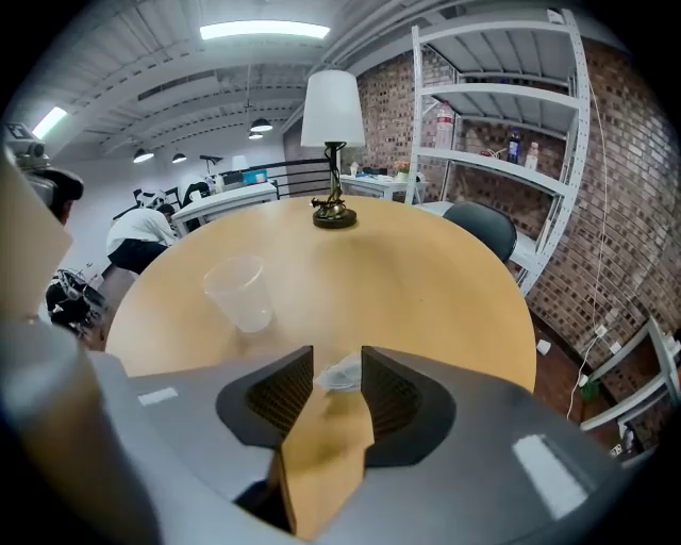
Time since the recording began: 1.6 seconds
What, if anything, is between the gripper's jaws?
A small crumpled, whitish piece of clear-looking material is at the tips of the jaws.

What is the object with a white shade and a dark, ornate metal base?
A table lamp

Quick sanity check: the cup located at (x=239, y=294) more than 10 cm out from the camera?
Yes.

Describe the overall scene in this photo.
A gripper reaches over a round wooden table in a bright indoor room with a curved-looking view. A lamp and a translucent cup stand on the table, and metal shelves stand against brickwork on the right. On the left, a person in a white top is bending over in the background.

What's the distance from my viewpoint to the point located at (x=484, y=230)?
60.4 cm.

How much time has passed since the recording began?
1.6 seconds

